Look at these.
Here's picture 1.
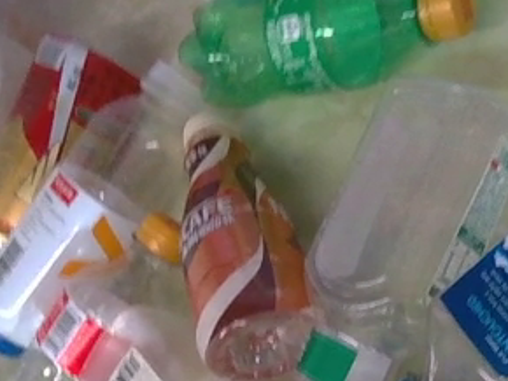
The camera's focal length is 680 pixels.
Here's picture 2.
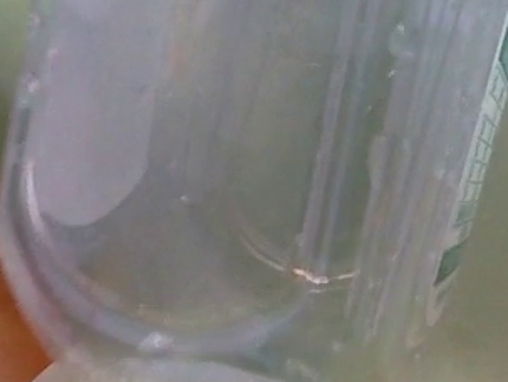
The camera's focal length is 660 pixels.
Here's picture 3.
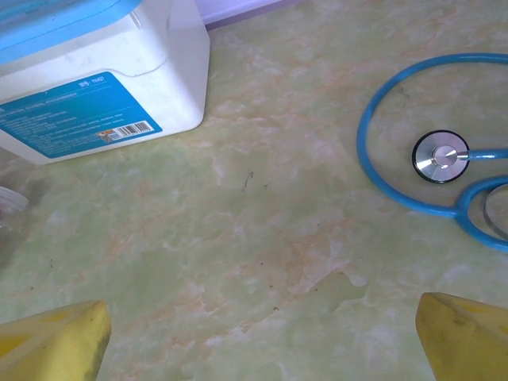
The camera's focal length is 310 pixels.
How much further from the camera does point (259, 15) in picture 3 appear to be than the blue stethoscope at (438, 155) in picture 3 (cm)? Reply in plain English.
The gap is 21.8cm.

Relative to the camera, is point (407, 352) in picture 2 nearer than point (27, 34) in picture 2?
Yes

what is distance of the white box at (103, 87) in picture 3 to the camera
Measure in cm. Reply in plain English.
Depth: 31.8cm.

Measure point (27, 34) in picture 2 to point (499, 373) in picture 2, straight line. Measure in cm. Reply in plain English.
Close to 12.1cm.

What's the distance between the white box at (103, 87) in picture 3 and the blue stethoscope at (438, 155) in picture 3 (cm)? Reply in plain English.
I'd say 32.7cm.

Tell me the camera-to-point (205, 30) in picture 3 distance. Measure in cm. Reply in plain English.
It's about 45.6cm away.

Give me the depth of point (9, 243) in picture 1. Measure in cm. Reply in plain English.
I'd estimate 41.5cm.

